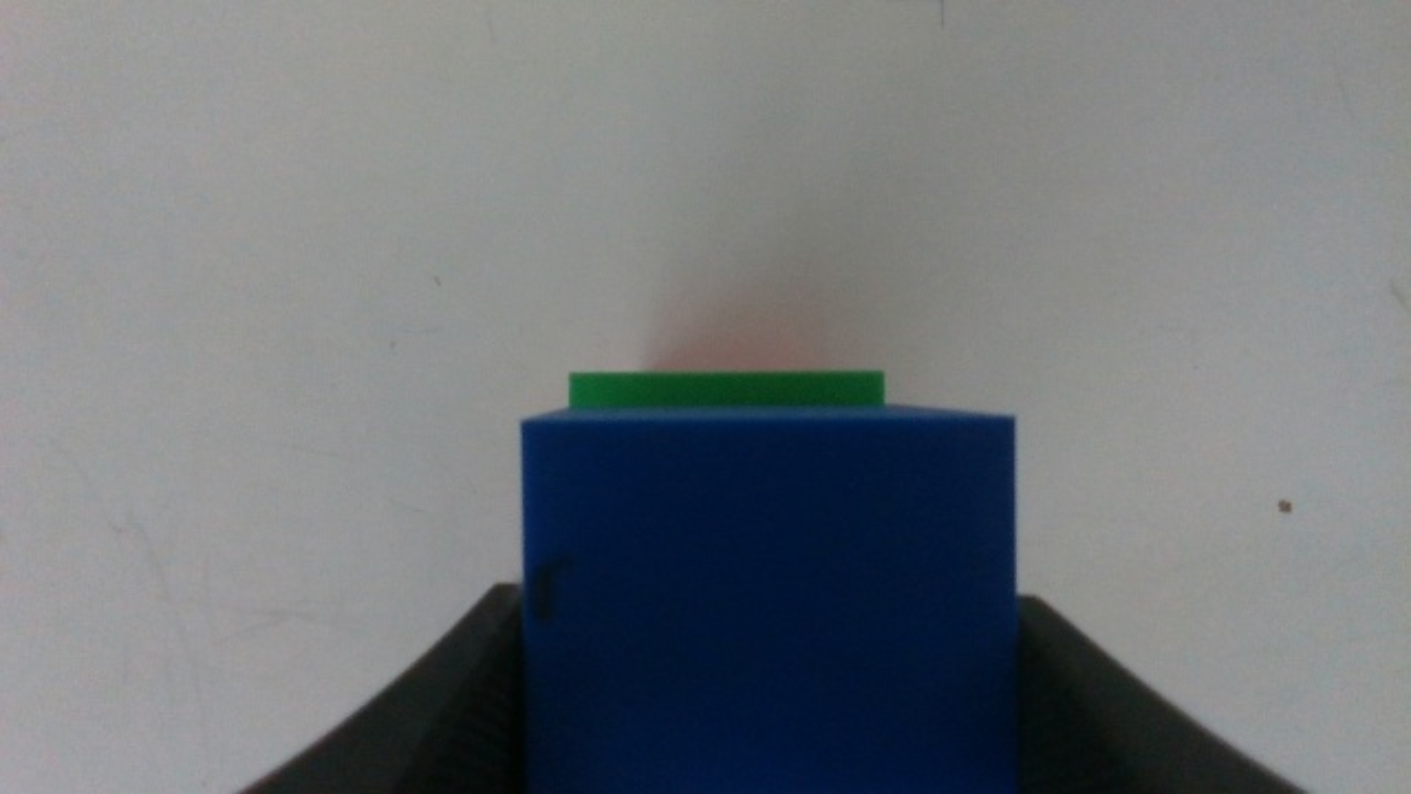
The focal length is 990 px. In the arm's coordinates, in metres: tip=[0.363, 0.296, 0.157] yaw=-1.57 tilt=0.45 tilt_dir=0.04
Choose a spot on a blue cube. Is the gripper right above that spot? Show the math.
Blue cube: at (768, 596)
Going straight down, the gripper lands at: (752, 671)
Offset right in the image ≈ 0.001 m
Offset up in the image ≈ 0.010 m
Image right, in the arm's axes = (cos(yaw), sin(yaw)) = (cos(-1.57), sin(-1.57)) = (0.001, -1.000)
Image up, in the arm's axes = (-sin(yaw), cos(yaw)) = (1.000, 0.001)
Move = offset right · image right + offset up · image up = 0.001 · (0.001, -1.000) + 0.010 · (1.000, 0.001) = (0.010, -0.001) m
Target = tip + move = (0.363, 0.296) + (0.010, -0.001) = (0.373, 0.295) m
Distance to move = √(0.010² + (-0.001)²) = 0.010 m
Lined up (within 0.02 m)? 0.010 < 0.02, so yes
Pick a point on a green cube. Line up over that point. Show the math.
Green cube: at (724, 389)
Going straight down, the gripper lands at: (752, 671)
Offset right in the image ≈ -0.004 m
Offset up in the image ≈ 0.048 m
Image right, in the arm's axes = (cos(yaw), sin(yaw)) = (cos(-1.57), sin(-1.57)) = (0.001, -1.000)
Image up, in the arm's axes = (-sin(yaw), cos(yaw)) = (1.000, 0.001)
Move = offset right · image right + offset up · image up = -0.004 · (0.001, -1.000) + 0.048 · (1.000, 0.001) = (0.048, 0.004) m
Target = tip + move = (0.363, 0.296) + (0.048, 0.004) = (0.411, 0.300) m
Distance to move = √(0.048² + 0.004²) = 0.048 m
Lined up before moving (within 0.02 m)? 0.048 ≥ 0.02, so no
